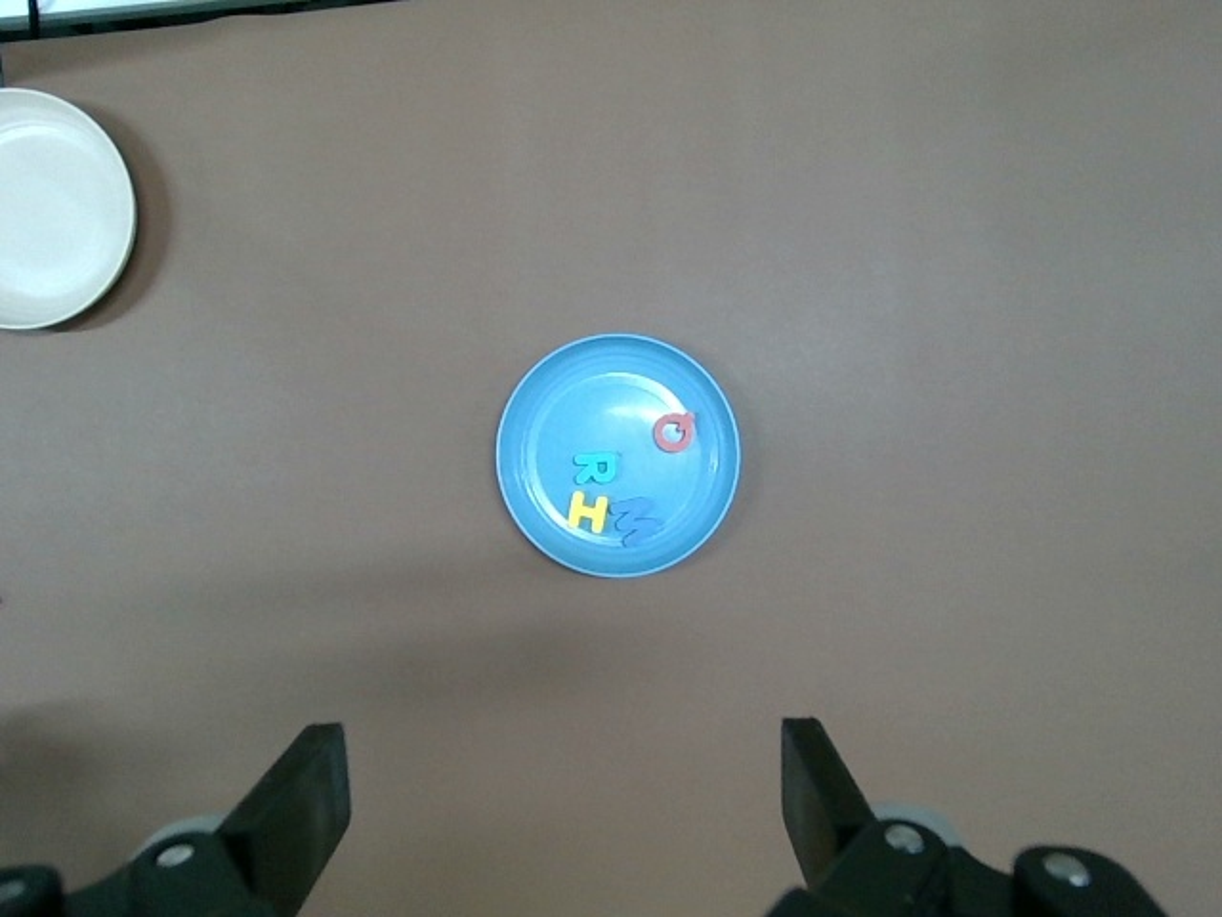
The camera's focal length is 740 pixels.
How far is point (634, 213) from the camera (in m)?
0.615
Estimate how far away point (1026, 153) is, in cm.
59.9
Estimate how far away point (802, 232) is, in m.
0.610
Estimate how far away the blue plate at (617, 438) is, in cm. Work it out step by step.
Real size ≈ 19.7 cm
Edge pixels: (497, 455), (739, 455)
Size in the image = 739 - 497 = 242 px
Distance = focal length * real size / size in the image = 740 * 19.7 / 242 = 60.2 cm
